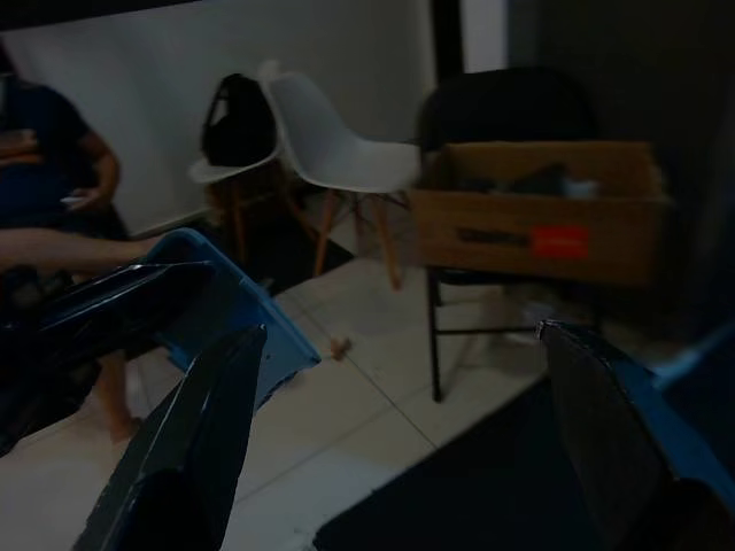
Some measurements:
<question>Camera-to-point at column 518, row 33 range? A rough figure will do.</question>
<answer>~1166 millimetres</answer>
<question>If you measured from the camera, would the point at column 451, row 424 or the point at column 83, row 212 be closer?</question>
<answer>The point at column 451, row 424</answer>
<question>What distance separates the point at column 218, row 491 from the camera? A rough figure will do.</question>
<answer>~78 millimetres</answer>
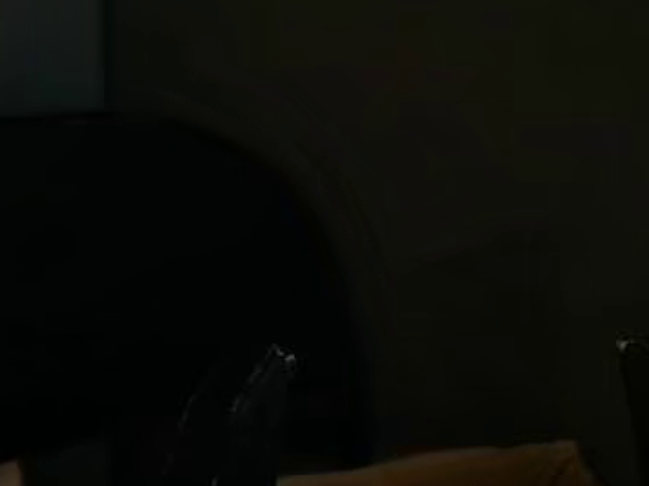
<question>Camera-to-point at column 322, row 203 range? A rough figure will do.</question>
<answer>~543 millimetres</answer>
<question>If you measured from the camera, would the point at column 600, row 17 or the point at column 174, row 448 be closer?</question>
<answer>The point at column 174, row 448</answer>
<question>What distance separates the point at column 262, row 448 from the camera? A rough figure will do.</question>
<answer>~94 millimetres</answer>
